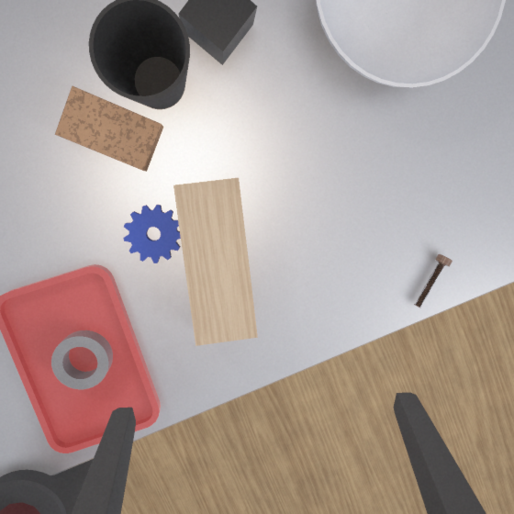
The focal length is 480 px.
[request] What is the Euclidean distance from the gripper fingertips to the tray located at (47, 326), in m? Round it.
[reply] 0.39
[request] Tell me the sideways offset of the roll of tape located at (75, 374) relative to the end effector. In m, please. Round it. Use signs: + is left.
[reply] 0.16
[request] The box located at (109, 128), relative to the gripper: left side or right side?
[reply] left
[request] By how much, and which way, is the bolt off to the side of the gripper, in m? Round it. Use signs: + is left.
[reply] -0.19
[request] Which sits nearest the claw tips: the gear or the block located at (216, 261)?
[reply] block
